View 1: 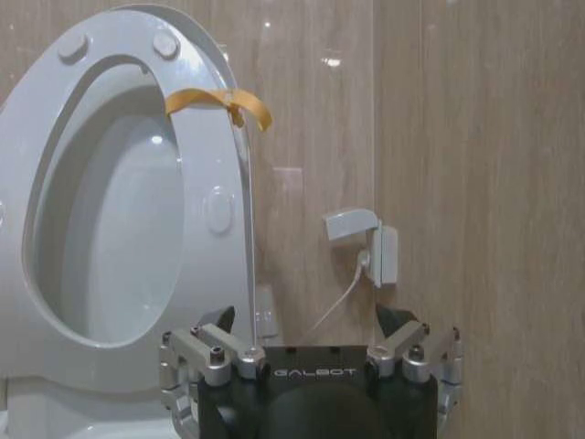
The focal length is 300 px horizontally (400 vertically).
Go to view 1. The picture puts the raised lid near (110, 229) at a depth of 448mm.
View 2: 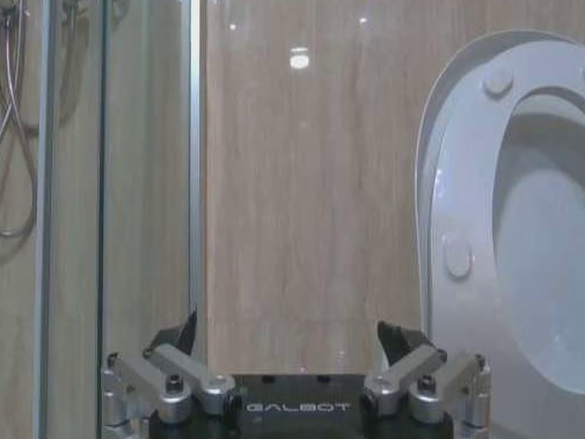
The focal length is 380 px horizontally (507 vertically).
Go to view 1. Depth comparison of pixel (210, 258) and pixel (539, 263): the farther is pixel (210, 258).
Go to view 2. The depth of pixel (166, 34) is 735mm.
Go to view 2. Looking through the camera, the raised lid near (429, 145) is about 573mm away.
